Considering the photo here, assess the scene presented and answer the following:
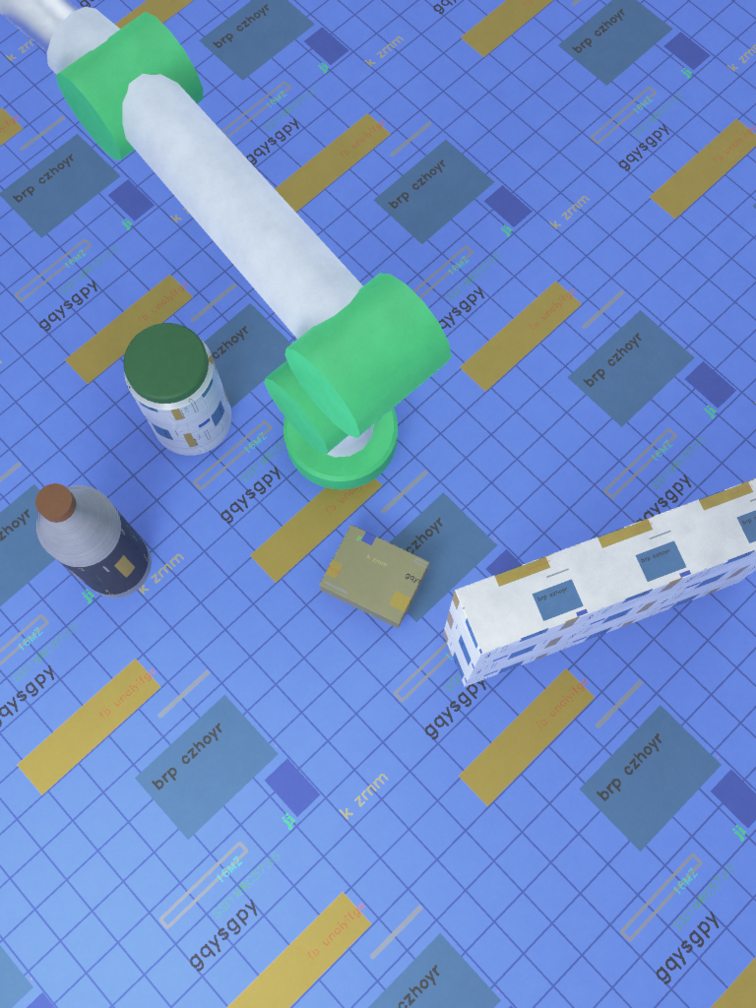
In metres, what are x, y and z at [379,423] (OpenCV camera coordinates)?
(0.002, -0.082, 1.107)

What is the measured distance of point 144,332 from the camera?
1.011m

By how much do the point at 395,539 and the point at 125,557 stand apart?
10.66 inches

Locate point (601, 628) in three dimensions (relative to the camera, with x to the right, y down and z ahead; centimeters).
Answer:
(21.1, 11.7, 102.3)

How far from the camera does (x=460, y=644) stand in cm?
97.8

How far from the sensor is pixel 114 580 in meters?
1.033

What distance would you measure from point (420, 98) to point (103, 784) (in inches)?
32.75

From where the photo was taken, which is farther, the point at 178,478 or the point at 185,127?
the point at 178,478

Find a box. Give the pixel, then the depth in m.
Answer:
(374, 576), 1.069 m

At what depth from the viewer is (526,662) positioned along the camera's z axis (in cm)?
106.4

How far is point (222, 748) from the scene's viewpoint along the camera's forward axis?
104.8cm

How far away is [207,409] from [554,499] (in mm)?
364

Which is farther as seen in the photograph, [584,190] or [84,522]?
[584,190]

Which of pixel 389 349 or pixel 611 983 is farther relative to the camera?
pixel 611 983

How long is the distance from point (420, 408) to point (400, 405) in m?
0.022

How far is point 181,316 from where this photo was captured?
3.882 feet

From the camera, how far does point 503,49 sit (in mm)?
1281

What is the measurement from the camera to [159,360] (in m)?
1.002
